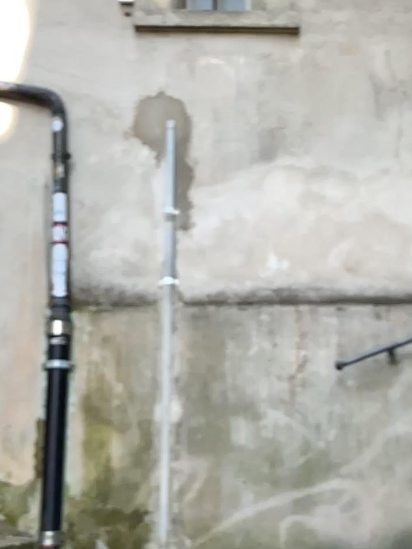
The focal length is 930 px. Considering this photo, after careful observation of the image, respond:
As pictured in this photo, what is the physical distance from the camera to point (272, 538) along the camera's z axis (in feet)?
14.9

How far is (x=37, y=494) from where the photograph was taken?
15.4 feet

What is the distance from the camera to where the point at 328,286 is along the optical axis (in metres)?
4.91

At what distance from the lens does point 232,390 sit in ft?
15.7

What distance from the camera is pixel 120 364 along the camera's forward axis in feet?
16.0

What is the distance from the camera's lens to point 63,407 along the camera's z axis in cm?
484

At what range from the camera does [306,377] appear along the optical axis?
4784 millimetres

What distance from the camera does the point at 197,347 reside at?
487 cm
